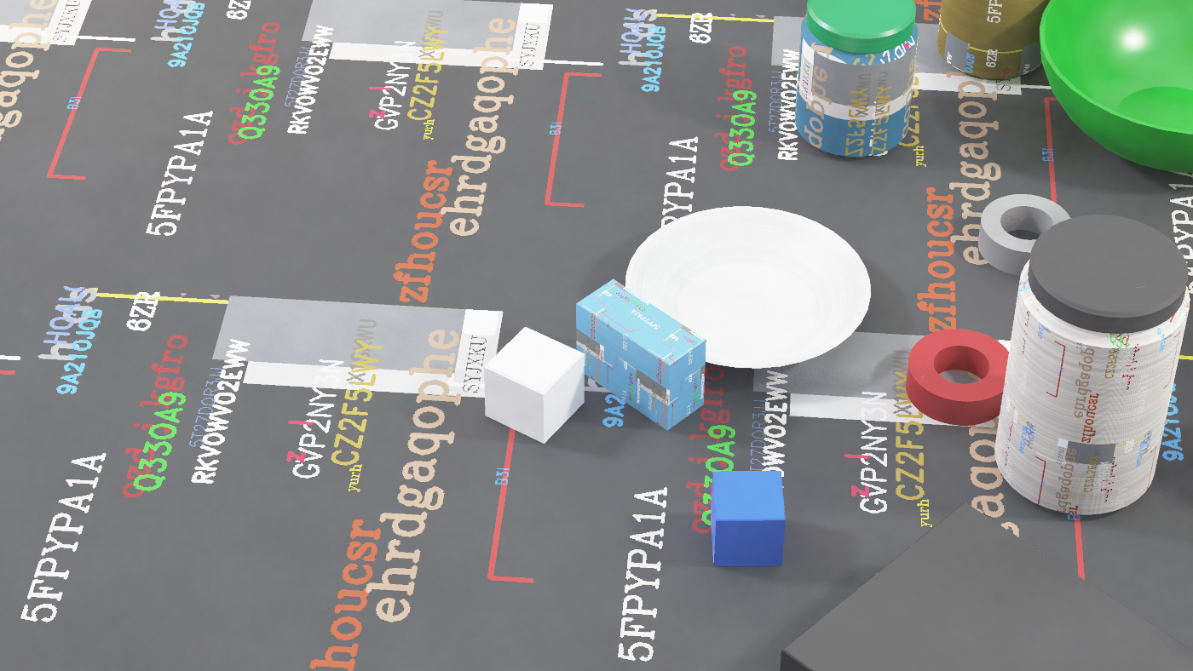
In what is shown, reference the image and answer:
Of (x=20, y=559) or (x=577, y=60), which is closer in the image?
(x=20, y=559)

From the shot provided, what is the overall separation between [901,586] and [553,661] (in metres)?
0.183

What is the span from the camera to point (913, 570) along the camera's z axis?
1330 millimetres

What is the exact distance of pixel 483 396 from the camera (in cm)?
149.7

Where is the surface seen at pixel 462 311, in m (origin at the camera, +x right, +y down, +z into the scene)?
(-0.080, -0.014, 1.550)

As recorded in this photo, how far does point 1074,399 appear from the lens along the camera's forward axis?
4.483ft

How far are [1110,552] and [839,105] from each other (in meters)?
0.362

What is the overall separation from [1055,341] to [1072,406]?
42 millimetres

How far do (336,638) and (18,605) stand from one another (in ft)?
0.559

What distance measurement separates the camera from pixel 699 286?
1561 mm

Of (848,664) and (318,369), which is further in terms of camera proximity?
(318,369)

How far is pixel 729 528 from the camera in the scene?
54.30 inches

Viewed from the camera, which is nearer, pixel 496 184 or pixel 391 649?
pixel 391 649

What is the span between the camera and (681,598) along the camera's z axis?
1.383 meters

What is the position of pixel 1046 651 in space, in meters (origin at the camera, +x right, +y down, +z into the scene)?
(0.222, 0.156, 1.290)

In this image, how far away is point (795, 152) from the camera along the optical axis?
5.455 ft

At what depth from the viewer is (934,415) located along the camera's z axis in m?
1.481

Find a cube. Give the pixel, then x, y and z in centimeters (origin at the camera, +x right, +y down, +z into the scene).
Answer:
(747, 519), at (8.0, 9.7, 137.5)
